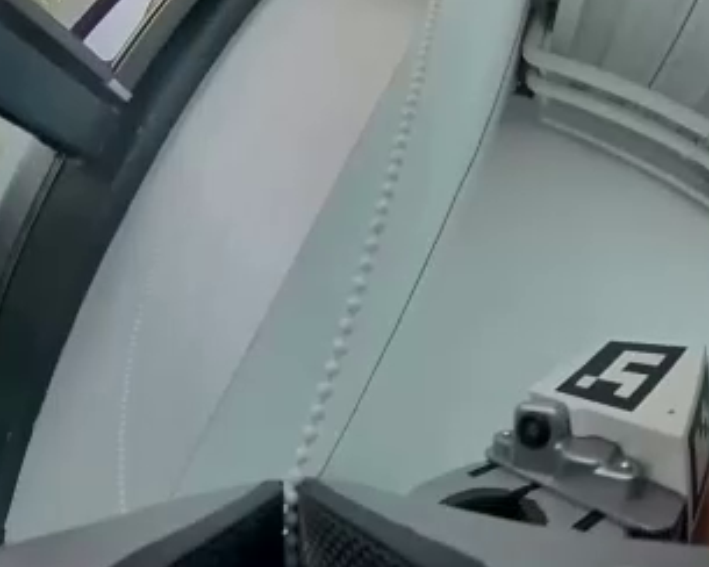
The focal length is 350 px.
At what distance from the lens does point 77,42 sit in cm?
24.8

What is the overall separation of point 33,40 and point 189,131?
18.9 cm

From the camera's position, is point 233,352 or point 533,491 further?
point 233,352

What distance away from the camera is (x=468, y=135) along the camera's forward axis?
3.011 ft

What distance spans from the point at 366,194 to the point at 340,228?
0.158ft

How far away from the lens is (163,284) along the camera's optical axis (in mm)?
310

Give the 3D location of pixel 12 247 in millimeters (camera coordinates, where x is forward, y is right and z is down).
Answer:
(330, -442, -58)

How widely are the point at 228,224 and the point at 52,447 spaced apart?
346 millimetres

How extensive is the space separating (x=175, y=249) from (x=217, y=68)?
0.236m

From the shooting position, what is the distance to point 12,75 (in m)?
0.209

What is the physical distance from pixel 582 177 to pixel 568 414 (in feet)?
7.018

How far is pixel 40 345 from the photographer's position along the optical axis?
0.297 m

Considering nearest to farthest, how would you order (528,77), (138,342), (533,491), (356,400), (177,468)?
(533,491)
(177,468)
(138,342)
(356,400)
(528,77)

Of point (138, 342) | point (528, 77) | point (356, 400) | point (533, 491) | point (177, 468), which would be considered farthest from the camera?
point (528, 77)

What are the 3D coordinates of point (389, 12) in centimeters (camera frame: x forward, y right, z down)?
(33.5, 4.7, -29.1)

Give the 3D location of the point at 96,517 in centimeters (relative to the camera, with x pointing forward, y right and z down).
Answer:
(26.3, -26.8, 25.1)

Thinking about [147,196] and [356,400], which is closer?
[147,196]

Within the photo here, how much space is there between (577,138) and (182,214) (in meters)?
2.279

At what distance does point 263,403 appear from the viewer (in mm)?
323

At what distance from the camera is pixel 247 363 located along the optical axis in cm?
27.9

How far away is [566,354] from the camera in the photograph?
1.631 metres

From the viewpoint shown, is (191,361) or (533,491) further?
(191,361)

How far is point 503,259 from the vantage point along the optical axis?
176.6 cm
